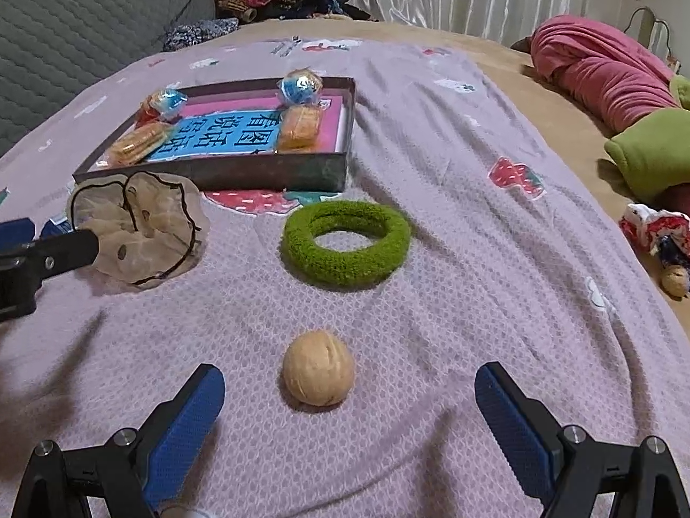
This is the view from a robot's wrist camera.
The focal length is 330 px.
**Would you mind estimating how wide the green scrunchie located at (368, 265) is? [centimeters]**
About 7.6 cm.

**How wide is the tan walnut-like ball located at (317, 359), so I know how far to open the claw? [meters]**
About 0.032 m.

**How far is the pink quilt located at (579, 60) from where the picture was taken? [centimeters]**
About 51.8 cm.

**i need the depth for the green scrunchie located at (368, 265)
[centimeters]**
About 18.1 cm.

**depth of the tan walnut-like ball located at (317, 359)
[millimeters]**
About 139 mm.

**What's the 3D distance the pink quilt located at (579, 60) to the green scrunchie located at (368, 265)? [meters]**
About 0.811 m.

